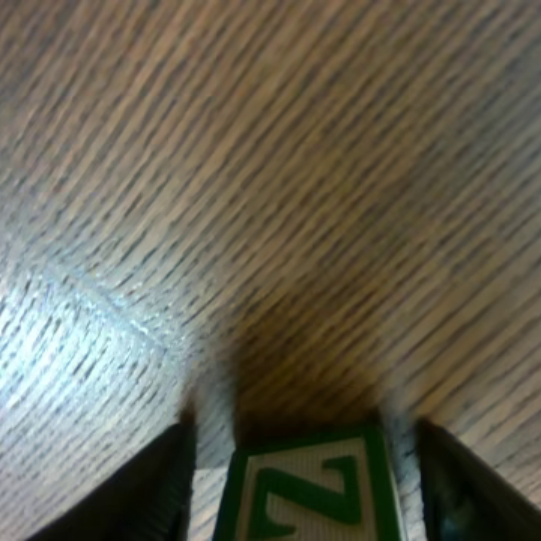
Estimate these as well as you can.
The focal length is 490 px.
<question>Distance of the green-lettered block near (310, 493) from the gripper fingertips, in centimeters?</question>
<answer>1.5 cm</answer>
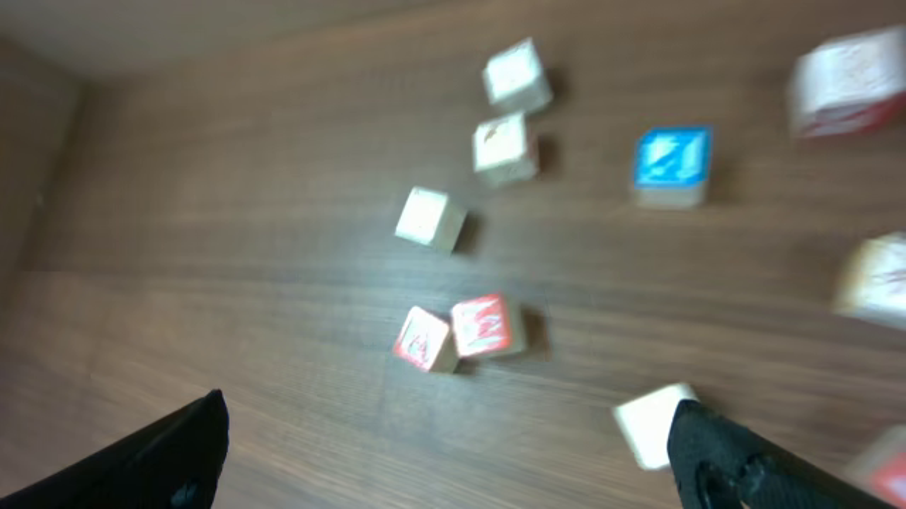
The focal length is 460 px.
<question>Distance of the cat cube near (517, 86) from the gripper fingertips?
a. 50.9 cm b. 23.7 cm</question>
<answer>b.</answer>
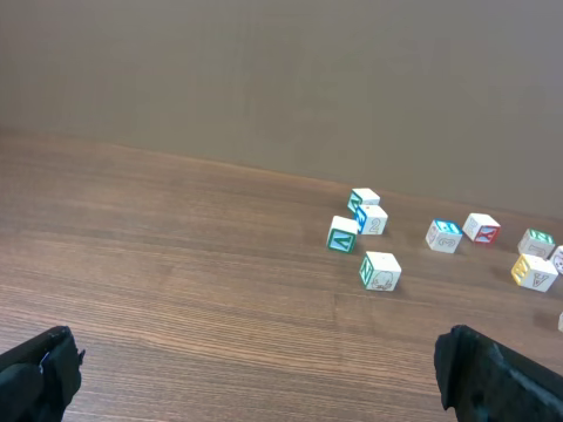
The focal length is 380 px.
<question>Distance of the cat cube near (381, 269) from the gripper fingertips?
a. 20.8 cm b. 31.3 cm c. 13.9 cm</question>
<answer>b.</answer>
